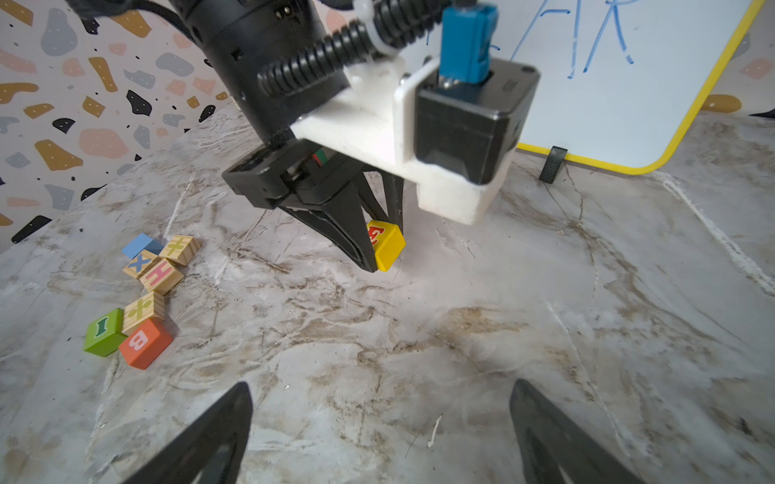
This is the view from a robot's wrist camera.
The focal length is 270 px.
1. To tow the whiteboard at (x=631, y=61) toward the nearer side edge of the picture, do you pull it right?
yes
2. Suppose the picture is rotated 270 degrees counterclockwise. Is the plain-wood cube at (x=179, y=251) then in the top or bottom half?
top
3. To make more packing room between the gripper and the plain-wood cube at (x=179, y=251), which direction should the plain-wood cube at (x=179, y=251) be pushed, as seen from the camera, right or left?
left
